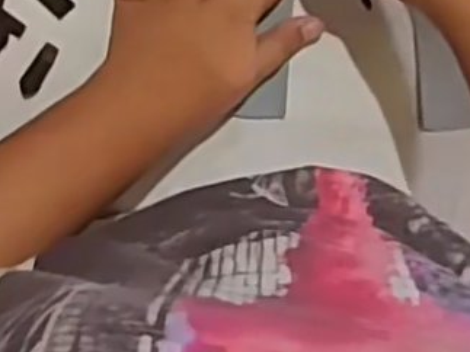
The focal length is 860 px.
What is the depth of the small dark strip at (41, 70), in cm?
47.5
